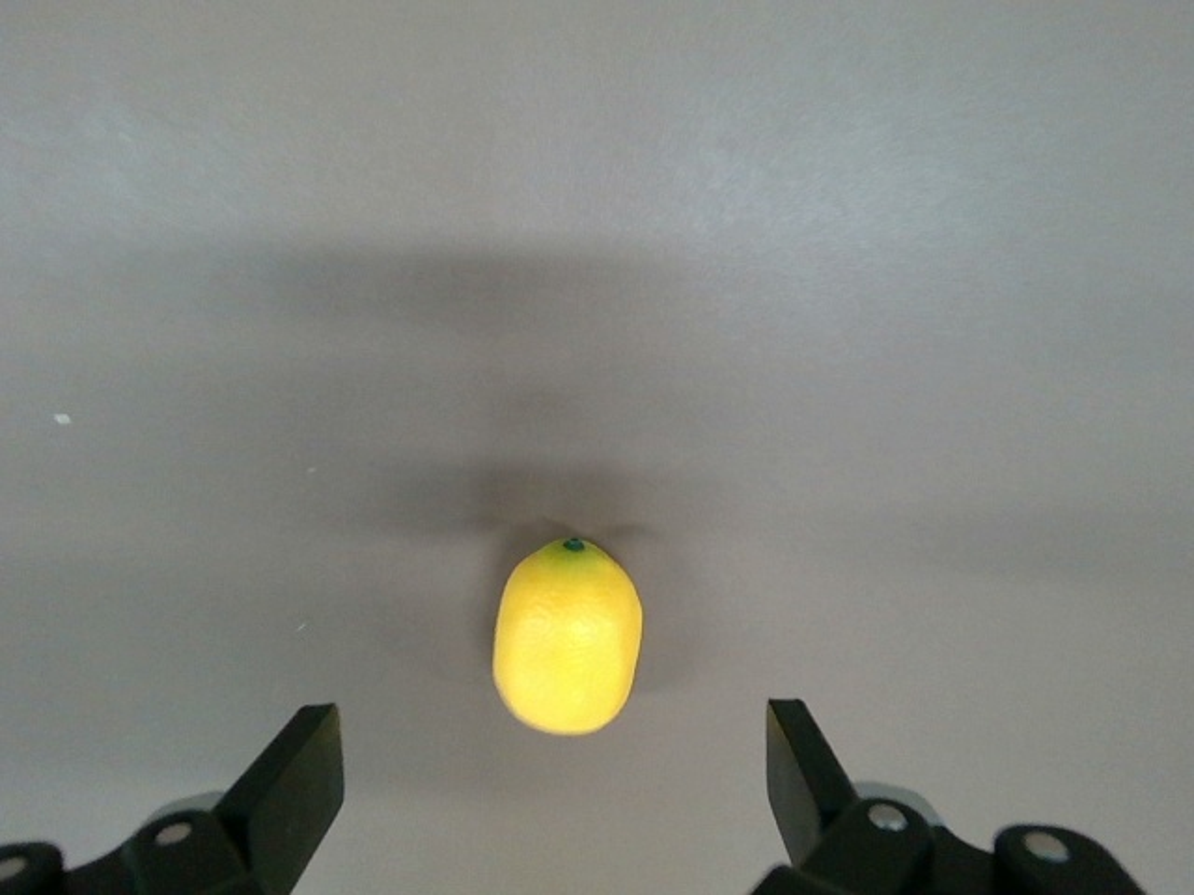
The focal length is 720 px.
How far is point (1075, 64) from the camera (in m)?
0.262
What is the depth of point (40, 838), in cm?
39.2
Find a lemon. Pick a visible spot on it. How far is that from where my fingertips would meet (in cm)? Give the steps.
Where the fingertips would meet: at (554, 713), depth ~ 16.4 cm
Lemon: at (569, 616), depth ~ 27.3 cm
Ahead = object depth - fingertip depth = 27.3 - 16.4 = 10.9 cm
Right of the fingertips ~ -0.1 cm
Down from the fingertips ~ 0.3 cm
Total distance = sqrt(ahead**2 + right**2 + down**2) = sqrt(10.9**2 + (-0.1)**2 + 0.3**2) = 10.9 cm
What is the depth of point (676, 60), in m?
0.270
